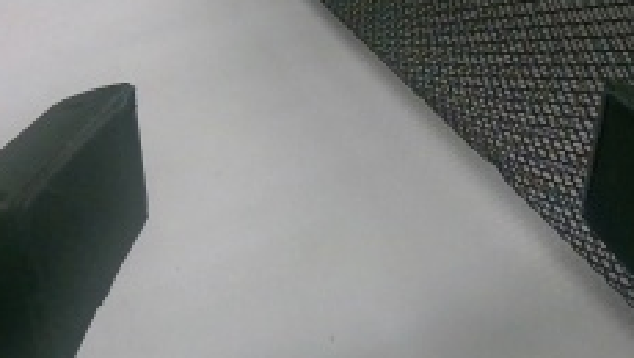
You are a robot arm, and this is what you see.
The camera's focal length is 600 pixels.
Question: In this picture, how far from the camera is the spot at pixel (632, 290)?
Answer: Its depth is about 18.0 cm.

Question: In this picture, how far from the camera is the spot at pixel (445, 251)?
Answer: Its depth is about 19.4 cm.

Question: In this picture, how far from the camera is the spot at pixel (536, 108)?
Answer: Its depth is about 24.0 cm.

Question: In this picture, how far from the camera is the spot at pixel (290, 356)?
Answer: Its depth is about 17.1 cm.

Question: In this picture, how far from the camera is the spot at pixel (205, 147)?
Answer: Its depth is about 23.1 cm.

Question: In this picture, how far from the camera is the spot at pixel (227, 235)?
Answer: Its depth is about 20.1 cm.

